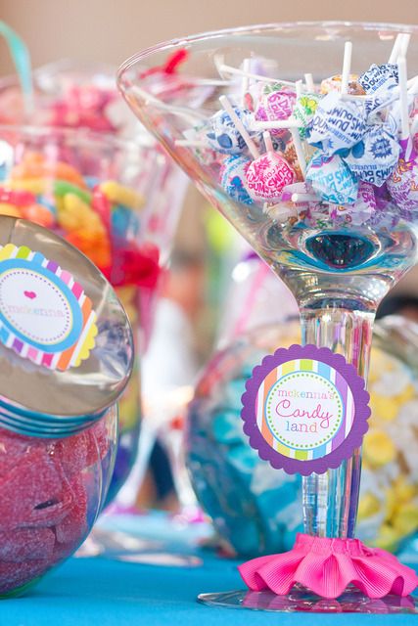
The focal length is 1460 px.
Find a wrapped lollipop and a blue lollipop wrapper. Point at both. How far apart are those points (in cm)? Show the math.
Wrapped lollipop: pixel (268, 174), depth ~ 73.7 cm
Blue lollipop wrapper: pixel (337, 124), depth ~ 71.1 cm
Offset across the image ~ 3.9 cm
Depth offset = 73.7 - 71.1 = 2.6 cm
Total distance = sqrt(offset across the image**2 + depth offset**2) = sqrt(3.9**2 + 2.6**2) = 4.7 cm
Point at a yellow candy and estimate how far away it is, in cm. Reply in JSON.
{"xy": [79, 217], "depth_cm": 96.4}
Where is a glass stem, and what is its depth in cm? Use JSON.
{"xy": [344, 479], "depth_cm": 76.7}
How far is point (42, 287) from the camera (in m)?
0.74
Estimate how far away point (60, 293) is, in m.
0.75
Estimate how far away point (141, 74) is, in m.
0.83
